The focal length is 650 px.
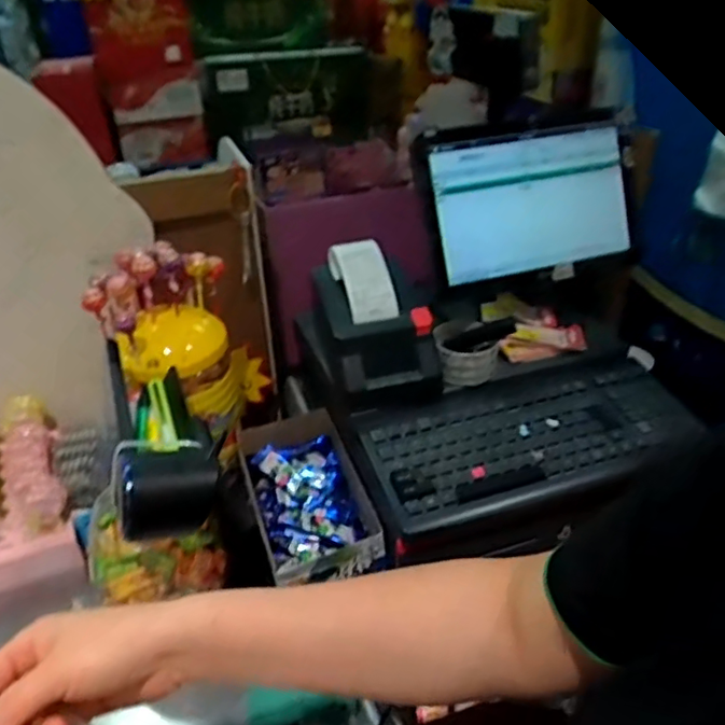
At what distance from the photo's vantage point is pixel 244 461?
2.675ft

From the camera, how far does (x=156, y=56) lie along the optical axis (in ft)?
6.883

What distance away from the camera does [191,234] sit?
84.2 cm

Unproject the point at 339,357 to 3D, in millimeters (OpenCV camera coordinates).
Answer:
(-26, -6, 741)

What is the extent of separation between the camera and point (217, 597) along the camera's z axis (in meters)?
0.386

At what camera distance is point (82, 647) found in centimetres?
36.1

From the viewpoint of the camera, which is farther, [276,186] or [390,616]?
[276,186]

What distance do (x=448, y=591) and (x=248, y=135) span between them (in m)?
2.278

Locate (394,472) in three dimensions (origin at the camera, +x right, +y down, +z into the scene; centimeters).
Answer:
(3.4, 11.7, 69.2)

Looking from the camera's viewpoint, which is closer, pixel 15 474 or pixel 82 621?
pixel 82 621

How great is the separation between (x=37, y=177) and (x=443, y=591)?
2.073ft

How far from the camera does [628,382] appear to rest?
0.803 m

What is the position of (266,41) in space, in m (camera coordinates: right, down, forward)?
(-0.389, -1.303, 2.633)

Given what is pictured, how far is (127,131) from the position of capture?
2158 millimetres

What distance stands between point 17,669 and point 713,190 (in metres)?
0.846

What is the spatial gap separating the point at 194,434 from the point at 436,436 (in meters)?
0.269

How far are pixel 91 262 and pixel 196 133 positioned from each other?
169.7 cm

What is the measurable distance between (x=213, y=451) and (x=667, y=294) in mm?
661

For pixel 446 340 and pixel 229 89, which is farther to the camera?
pixel 229 89

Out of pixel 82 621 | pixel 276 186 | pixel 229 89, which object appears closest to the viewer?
pixel 82 621

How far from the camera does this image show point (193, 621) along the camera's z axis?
14.75 inches

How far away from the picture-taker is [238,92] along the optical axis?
228.0 centimetres

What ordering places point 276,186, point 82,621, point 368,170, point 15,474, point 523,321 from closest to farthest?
point 82,621 < point 15,474 < point 523,321 < point 276,186 < point 368,170
